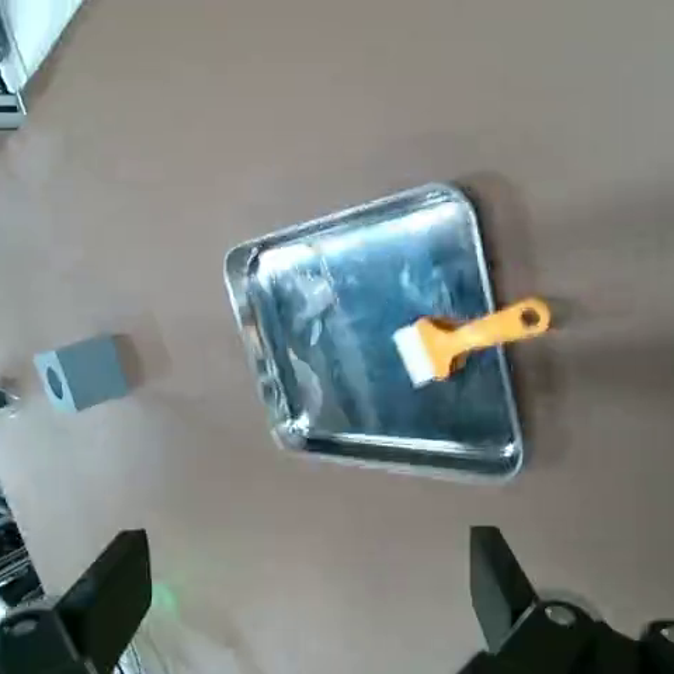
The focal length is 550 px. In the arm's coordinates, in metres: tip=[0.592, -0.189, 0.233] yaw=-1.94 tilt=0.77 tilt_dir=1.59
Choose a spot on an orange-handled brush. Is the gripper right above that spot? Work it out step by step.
Orange-handled brush: at (469, 337)
Spot straight below the gripper: (599, 321)
Offset right in the picture ≈ -0.071 m
Offset up in the picture ≈ -0.022 m
Picture right, in the arm's axes = (cos(yaw), sin(yaw)) = (cos(-1.94), sin(-1.94)) = (-0.361, -0.933)
Picture up, in the arm's axes = (-sin(yaw), cos(yaw)) = (0.933, -0.361)
Move = offset right * picture right + offset up * picture up = -0.071 * (-0.361, -0.933) + (-0.022) * (0.933, -0.361) = (0.005, 0.074) m
New position = tip + move = (0.592, -0.189) + (0.005, 0.074) = (0.597, -0.115) m
Distance to move = sqrt(0.005^2 + 0.074^2) = 0.074 m
Lined up (within 0.02 m)? 0.074 >= 0.02, so no
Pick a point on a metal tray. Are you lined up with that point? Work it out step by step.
Metal tray: at (313, 407)
Spot straight below the gripper: (599, 321)
Offset right in the picture ≈ -0.238 m
Offset up in the picture ≈ -0.144 m
Picture right, in the arm's axes = (cos(yaw), sin(yaw)) = (cos(-1.94), sin(-1.94)) = (-0.361, -0.933)
Picture up, in the arm's axes = (-sin(yaw), cos(yaw)) = (0.933, -0.361)
Move = offset right * picture right + offset up * picture up = -0.238 * (-0.361, -0.933) + (-0.144) * (0.933, -0.361) = (-0.048, 0.274) m
New position = tip + move = (0.592, -0.189) + (-0.048, 0.274) = (0.544, 0.085) m
Distance to move = sqrt((-0.048)^2 + 0.274^2) = 0.278 m
Lined up (within 0.02 m)? 0.278 >= 0.02, so no
